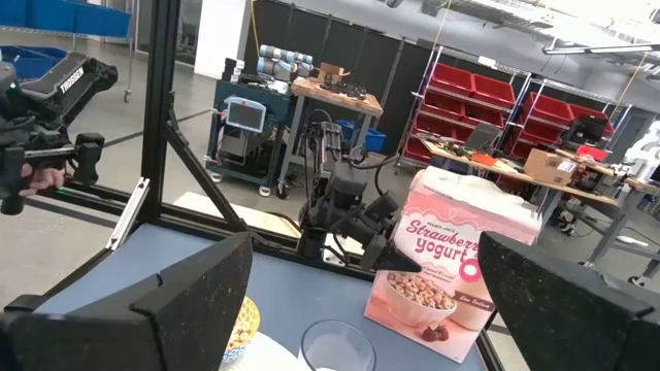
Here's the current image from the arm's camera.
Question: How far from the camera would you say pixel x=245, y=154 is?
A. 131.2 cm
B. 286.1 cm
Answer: B. 286.1 cm

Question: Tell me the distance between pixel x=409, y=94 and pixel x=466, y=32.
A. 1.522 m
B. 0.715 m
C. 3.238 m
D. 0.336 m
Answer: A. 1.522 m

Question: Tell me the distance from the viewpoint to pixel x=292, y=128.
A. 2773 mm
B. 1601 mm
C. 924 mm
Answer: A. 2773 mm

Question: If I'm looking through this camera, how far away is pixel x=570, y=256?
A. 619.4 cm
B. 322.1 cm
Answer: B. 322.1 cm

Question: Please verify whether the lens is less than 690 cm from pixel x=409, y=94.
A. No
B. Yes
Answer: B. Yes

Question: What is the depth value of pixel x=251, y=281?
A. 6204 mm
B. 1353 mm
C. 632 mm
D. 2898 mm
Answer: C. 632 mm

